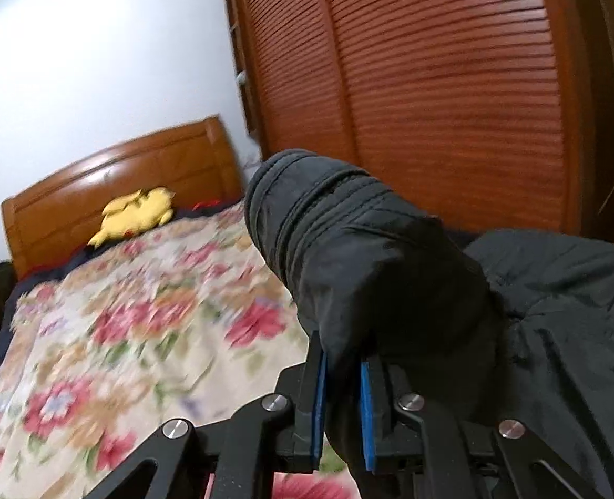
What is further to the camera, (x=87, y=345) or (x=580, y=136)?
(x=87, y=345)

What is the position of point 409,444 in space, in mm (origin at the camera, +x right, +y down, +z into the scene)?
(23, 45, 63)

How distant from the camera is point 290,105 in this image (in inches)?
47.29

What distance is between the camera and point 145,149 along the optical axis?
4.917 feet

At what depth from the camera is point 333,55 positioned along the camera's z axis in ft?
2.856

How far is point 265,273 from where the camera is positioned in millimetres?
798

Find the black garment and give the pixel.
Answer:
(589,355)

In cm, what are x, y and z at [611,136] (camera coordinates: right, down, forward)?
(65.2, -26.3, 44.4)

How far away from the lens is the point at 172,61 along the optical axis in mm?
1490

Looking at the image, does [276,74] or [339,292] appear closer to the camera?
[339,292]

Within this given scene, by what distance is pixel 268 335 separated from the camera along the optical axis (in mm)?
564

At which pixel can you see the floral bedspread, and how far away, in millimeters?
[105,339], 684 millimeters

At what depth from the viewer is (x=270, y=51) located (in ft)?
3.881

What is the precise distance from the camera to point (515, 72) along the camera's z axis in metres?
0.446

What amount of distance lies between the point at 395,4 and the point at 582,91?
0.478 meters

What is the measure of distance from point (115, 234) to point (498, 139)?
1455mm

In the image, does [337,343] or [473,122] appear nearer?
[337,343]

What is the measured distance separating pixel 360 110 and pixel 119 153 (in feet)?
4.149

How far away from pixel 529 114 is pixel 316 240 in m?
0.581
